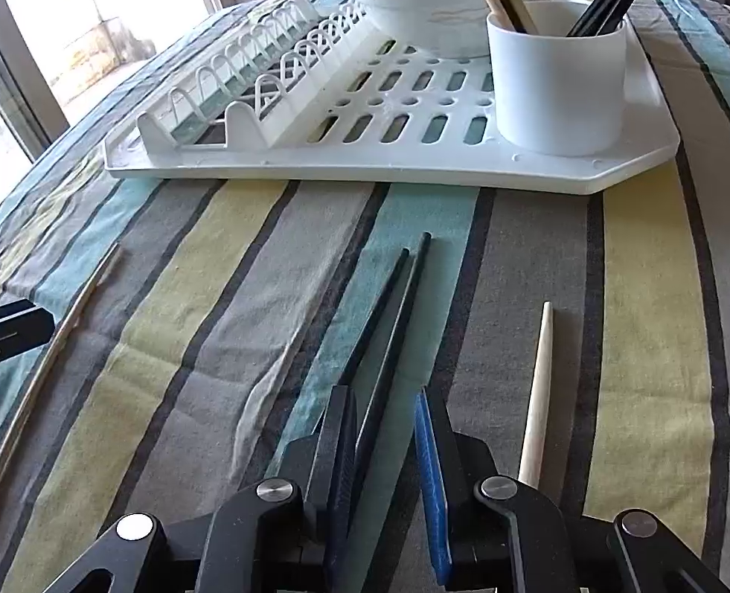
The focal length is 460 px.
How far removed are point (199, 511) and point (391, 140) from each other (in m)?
0.20

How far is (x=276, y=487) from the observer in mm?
79

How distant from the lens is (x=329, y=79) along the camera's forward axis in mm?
303

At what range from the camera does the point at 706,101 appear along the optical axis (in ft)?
0.73

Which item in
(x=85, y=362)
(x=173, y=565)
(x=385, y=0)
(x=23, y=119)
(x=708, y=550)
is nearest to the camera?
(x=173, y=565)

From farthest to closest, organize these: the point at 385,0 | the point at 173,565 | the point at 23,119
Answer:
the point at 23,119 > the point at 385,0 > the point at 173,565

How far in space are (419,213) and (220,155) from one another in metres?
0.14

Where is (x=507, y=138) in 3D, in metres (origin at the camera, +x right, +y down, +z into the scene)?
(0.071, -0.079, 0.211)

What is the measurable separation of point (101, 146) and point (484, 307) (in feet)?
1.23

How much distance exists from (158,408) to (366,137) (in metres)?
0.17

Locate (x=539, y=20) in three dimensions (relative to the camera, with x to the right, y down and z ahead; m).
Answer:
(0.089, -0.142, 0.193)

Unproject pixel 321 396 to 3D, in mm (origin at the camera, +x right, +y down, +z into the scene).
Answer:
(-15, 35, 160)

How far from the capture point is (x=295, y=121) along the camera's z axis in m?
0.27

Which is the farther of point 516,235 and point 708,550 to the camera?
point 516,235

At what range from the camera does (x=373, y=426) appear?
14.8 centimetres

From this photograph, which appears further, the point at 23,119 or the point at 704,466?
the point at 23,119

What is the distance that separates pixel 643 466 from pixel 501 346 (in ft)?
0.22

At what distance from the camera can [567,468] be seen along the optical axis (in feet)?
0.41

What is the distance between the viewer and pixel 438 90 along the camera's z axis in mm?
265

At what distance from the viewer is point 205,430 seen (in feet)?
0.53

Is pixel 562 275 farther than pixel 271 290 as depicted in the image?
No

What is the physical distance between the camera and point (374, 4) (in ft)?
0.84

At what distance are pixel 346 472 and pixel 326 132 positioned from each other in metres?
0.22
